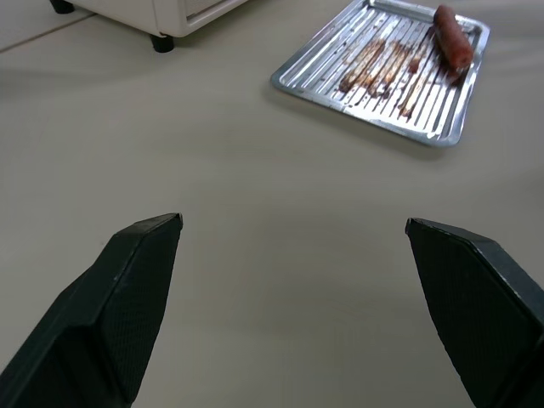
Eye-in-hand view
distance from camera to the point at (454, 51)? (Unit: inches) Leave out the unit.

11.9

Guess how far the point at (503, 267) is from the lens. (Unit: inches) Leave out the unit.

2.6

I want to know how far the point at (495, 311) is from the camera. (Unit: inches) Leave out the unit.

2.5

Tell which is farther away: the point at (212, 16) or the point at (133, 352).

point at (212, 16)

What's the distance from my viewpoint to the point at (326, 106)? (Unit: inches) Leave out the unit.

10.1

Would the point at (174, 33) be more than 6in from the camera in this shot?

Yes.

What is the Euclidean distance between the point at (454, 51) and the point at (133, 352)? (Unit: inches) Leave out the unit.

13.7

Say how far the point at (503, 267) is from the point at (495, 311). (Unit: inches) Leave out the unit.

0.4

